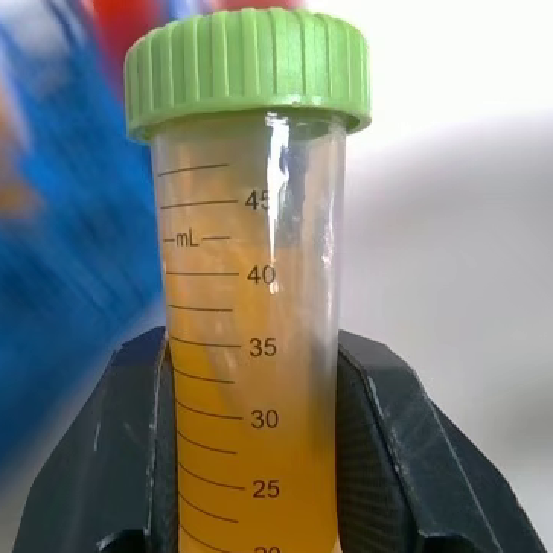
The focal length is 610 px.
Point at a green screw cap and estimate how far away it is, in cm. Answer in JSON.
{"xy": [276, 57], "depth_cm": 7.2}
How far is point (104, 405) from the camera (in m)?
0.07
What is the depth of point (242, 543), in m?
0.08
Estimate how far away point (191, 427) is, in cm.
8.5
